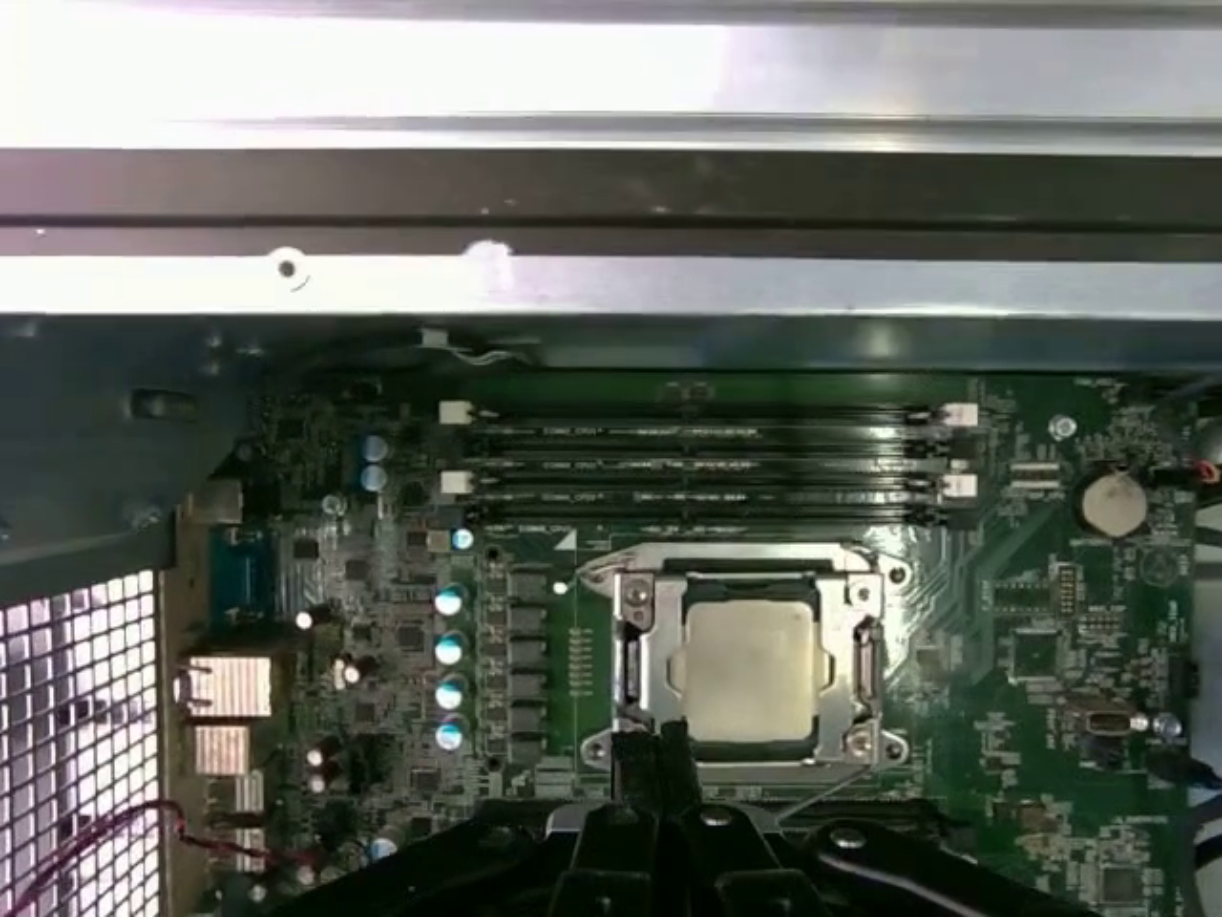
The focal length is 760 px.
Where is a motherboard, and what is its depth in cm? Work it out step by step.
Position in the image: (902, 593)
Endpoints: (201, 639), (1188, 643)
Size in pixels = √((1188 - 201)² + (643 - 639)²) = 987 px
Real size ≈ 30.3 cm
Depth = focal length × real size / size in pixels = 760 × 30.3 / 987 = 23.3 cm
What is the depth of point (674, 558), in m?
0.234
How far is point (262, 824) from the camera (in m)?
0.223
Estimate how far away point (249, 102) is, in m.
0.255
